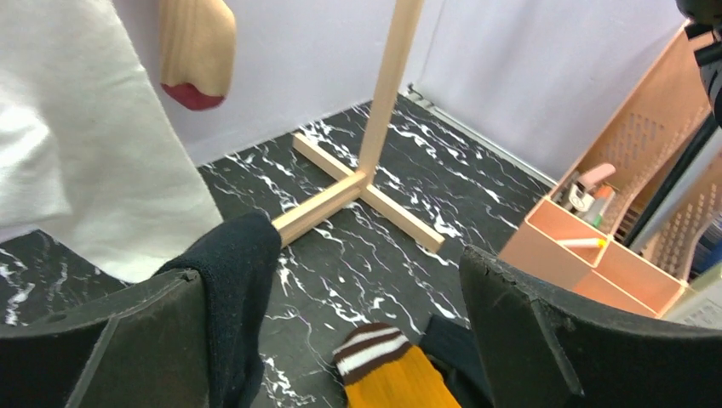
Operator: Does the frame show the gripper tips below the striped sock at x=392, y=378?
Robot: No.
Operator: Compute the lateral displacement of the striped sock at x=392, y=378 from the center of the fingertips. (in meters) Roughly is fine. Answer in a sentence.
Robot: The lateral offset of the striped sock at x=392, y=378 from the gripper fingertips is 0.03 m right.
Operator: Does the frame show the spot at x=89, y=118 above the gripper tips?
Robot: Yes.
